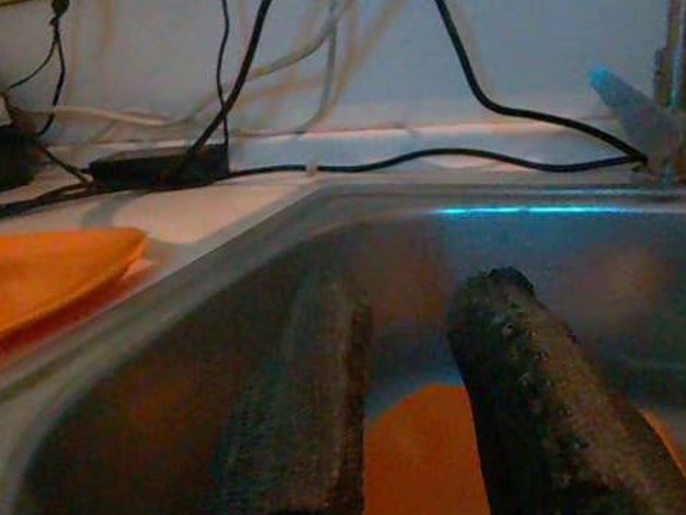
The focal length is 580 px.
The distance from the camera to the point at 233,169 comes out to 58 centimetres.
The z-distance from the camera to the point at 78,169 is 65 centimetres.
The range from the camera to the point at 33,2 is 64 centimetres.
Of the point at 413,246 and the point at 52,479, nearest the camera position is the point at 52,479.
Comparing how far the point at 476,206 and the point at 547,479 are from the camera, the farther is the point at 476,206.
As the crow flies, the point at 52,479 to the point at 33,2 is 60 centimetres.
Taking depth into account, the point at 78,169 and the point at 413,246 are 43 centimetres apart.
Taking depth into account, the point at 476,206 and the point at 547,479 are 36 centimetres apart.
